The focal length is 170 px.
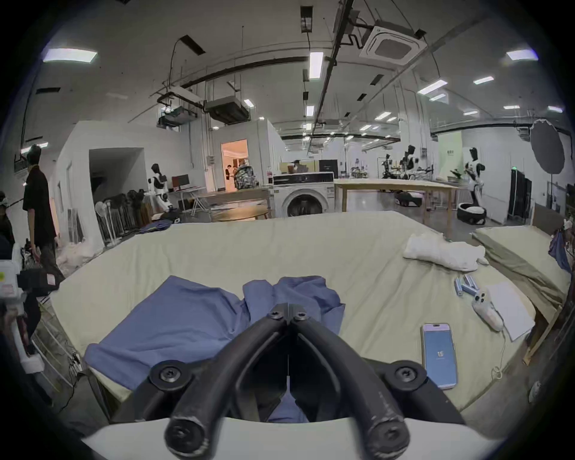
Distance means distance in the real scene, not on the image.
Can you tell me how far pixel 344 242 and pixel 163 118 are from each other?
6.933 m

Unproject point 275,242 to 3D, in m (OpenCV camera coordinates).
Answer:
(-0.056, 0.054, 0.767)

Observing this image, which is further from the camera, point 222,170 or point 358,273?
point 222,170

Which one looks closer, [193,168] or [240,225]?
[240,225]

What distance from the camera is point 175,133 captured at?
482.8 cm

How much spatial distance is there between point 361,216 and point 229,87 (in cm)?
874.1

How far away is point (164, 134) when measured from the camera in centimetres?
430.2

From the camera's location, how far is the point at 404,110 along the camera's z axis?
4.467 meters

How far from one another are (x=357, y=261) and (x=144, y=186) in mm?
5892

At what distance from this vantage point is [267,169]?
20.976ft

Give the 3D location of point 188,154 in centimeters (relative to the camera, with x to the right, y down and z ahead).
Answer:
(-390.4, -298.4, 554.5)

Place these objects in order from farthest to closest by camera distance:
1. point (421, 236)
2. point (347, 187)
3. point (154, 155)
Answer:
1. point (154, 155)
2. point (347, 187)
3. point (421, 236)

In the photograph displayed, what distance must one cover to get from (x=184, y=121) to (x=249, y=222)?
6539mm

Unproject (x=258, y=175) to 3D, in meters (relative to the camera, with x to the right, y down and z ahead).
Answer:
(-1.157, -2.152, 6.473)

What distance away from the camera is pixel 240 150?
642.5cm

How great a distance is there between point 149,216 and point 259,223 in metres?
4.971

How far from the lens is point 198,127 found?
5.228m

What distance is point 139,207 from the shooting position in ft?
11.780

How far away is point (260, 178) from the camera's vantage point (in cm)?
650.8

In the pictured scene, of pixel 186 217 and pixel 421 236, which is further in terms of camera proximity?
pixel 186 217

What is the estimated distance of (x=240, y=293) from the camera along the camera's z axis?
44.4 cm

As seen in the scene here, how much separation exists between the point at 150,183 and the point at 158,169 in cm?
41.1

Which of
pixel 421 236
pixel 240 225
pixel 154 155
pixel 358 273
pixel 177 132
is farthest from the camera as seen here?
pixel 177 132
